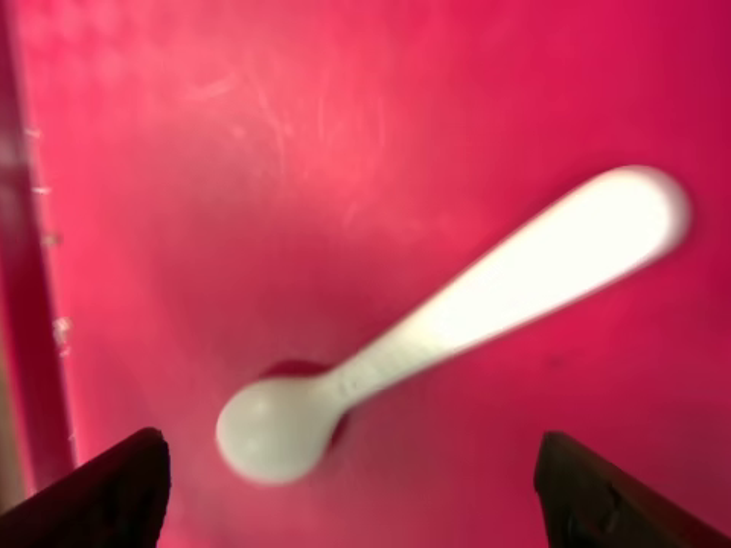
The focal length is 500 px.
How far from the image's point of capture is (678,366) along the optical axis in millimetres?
119

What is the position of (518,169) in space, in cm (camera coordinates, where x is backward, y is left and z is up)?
(-12.4, -3.8, 2.6)

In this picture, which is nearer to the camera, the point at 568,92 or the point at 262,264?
the point at 568,92

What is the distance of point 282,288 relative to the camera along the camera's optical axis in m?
0.157

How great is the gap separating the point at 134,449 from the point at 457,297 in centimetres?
8.6

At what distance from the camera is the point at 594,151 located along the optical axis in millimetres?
117

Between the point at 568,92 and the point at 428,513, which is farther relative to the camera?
the point at 428,513

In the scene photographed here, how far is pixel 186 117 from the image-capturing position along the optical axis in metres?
0.159

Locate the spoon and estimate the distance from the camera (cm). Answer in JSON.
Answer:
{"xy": [448, 329], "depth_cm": 13.6}

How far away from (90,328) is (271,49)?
0.131 m

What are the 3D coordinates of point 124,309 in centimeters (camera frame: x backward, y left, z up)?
(-18.6, 9.2, -1.4)

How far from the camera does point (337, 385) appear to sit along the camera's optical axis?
0.153 meters

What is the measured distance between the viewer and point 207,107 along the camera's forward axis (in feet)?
0.508

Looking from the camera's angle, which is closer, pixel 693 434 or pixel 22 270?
pixel 693 434

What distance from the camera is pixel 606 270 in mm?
117

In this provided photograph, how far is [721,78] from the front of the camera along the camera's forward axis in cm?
10.6

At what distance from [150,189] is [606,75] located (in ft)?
0.469

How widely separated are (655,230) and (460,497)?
92 mm
